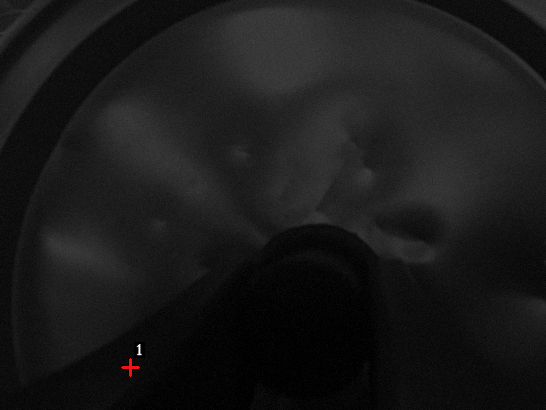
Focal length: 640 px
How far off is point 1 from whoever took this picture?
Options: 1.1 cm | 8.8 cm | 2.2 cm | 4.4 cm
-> 8.8 cm
